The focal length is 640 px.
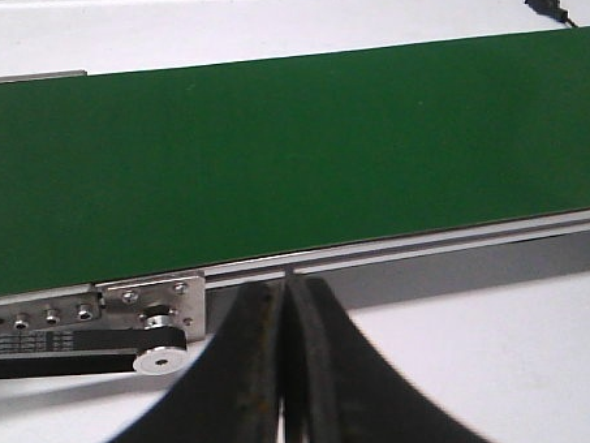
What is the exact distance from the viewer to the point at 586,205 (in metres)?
0.358

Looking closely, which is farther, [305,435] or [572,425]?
[572,425]

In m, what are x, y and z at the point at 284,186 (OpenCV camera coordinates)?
(-0.006, -0.019, 0.350)

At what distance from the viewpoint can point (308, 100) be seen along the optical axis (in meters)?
0.390

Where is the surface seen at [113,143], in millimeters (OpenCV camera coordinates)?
(-103, -44, 358)

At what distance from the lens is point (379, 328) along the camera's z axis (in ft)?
1.257

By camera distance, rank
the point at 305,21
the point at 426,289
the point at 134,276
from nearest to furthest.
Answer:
the point at 134,276 < the point at 426,289 < the point at 305,21

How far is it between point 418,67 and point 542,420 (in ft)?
0.728

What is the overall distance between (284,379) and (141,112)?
298mm

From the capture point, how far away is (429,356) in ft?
1.230

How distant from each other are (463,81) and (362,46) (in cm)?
14.6

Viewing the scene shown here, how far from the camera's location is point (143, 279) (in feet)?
1.020

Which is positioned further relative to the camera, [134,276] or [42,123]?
[42,123]

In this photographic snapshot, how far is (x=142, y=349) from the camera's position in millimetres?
314

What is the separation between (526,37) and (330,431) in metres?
0.431

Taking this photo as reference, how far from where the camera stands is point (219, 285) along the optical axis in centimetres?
32.6

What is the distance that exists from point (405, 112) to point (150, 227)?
171 millimetres

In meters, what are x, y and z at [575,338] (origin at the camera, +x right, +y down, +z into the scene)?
(0.164, 0.068, 0.389)

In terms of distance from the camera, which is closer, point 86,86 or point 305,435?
point 305,435

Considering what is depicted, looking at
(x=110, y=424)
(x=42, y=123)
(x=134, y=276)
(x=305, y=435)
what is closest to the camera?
(x=305, y=435)

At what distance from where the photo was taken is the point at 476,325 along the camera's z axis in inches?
15.31

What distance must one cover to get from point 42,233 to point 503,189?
0.247 meters

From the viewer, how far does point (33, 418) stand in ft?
1.107
